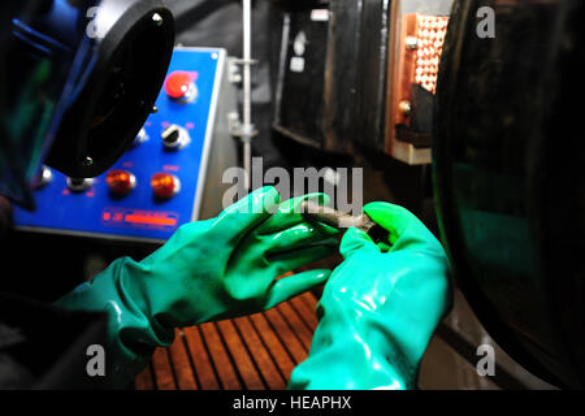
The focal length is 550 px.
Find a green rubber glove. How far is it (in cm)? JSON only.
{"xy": [204, 276], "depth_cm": 50.6}
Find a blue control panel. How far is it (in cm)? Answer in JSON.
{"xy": [142, 163], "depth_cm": 76.7}
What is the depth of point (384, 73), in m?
0.631
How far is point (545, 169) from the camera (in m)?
0.343
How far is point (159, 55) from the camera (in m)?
0.480
